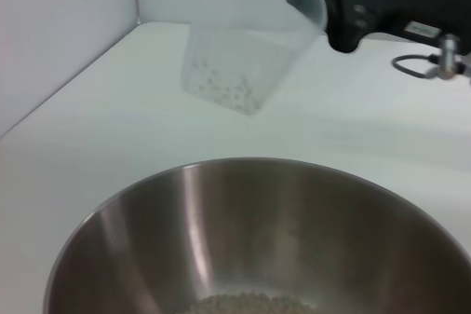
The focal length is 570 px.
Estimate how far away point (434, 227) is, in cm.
33.7
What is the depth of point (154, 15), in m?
0.887
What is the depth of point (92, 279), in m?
0.342
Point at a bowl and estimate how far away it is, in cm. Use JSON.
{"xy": [259, 212], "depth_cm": 40.4}
